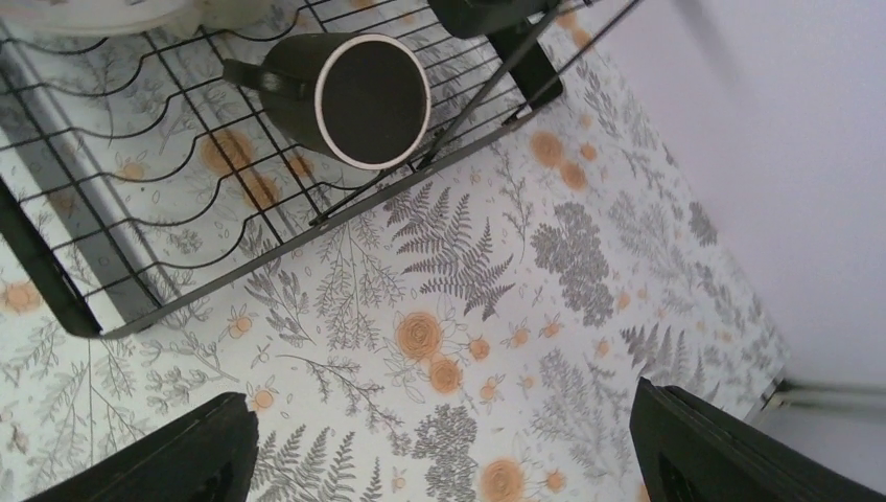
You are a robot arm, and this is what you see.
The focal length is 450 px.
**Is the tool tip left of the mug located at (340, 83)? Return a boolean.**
false

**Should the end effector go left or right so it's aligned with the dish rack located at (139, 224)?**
left

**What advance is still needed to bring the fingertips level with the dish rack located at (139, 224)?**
around 22.4 centimeters

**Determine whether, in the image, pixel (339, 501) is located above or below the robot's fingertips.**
below

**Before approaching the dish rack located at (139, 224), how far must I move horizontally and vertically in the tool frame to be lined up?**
23.1 centimeters to the left and 4.7 centimeters down

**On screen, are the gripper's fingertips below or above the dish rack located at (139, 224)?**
below

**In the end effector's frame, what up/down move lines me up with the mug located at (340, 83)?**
5.0 centimeters up

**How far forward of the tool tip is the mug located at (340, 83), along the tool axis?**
around 20.9 centimeters

